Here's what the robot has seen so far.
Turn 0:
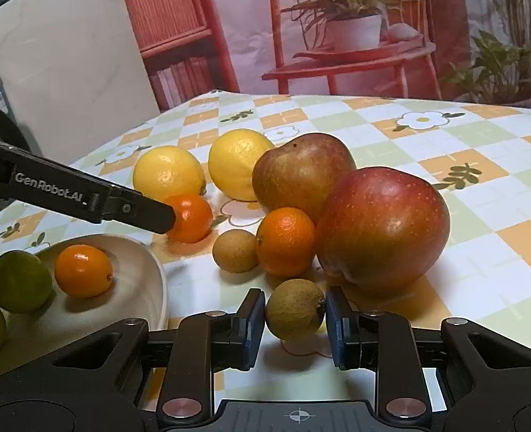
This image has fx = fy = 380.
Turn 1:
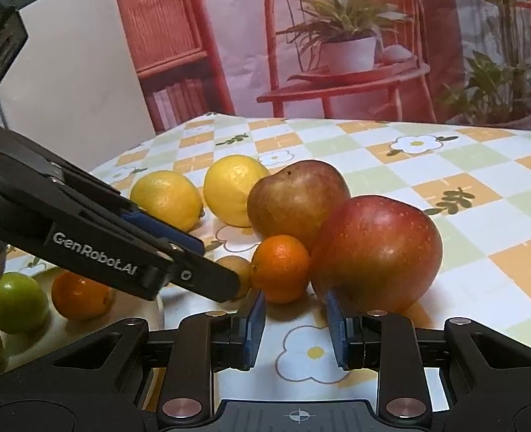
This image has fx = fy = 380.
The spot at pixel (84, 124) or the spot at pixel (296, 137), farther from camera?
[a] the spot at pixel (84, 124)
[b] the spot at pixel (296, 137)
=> a
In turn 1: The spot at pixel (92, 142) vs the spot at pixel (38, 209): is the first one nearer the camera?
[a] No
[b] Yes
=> a
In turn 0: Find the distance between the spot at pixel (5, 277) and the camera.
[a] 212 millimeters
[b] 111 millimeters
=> a
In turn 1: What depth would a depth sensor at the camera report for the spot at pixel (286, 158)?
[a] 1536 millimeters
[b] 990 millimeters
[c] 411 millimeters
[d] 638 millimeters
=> c
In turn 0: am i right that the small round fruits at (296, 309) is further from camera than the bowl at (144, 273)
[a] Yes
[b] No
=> b
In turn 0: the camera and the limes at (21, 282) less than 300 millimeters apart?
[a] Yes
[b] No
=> a
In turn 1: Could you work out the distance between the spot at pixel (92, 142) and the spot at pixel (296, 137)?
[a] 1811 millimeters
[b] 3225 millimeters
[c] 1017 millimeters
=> c
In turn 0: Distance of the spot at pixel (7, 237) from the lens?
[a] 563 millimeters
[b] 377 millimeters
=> b
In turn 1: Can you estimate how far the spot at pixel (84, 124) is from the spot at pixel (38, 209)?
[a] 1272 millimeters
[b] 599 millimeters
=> a
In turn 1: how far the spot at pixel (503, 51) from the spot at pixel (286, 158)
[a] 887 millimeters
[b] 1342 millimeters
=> a
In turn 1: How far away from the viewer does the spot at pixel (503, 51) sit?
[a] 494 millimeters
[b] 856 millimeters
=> b
